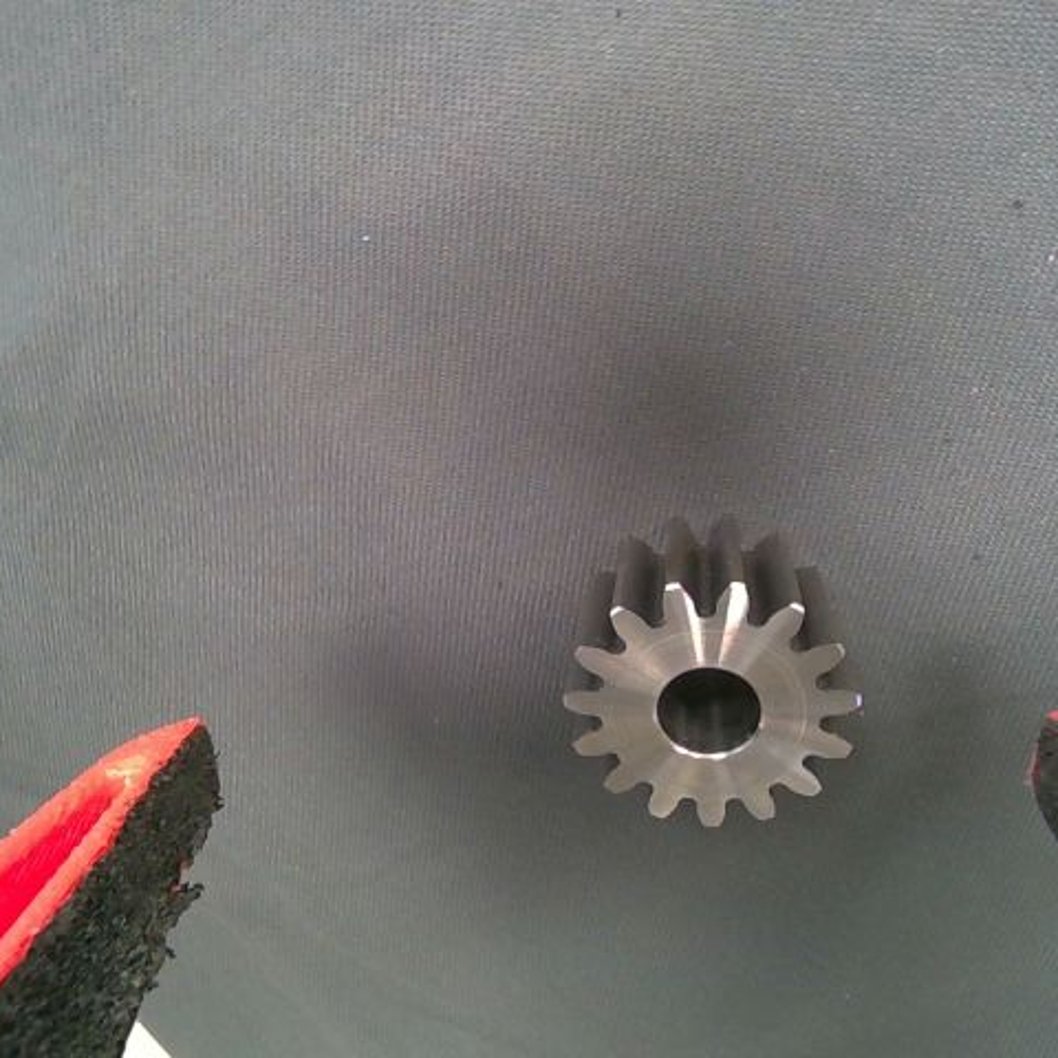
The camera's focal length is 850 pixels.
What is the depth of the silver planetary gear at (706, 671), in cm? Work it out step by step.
True size: about 3.9 cm
Edges: (581, 647), (858, 700)
Size in the image = sqrt((858 - 581)^2 + (700 - 647)^2) = 282 px
Depth = focal length * true size / size in the image = 850 * 3.9 / 282 = 11.8 cm
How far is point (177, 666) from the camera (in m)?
0.166
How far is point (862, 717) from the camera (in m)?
0.150
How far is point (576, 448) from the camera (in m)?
0.138
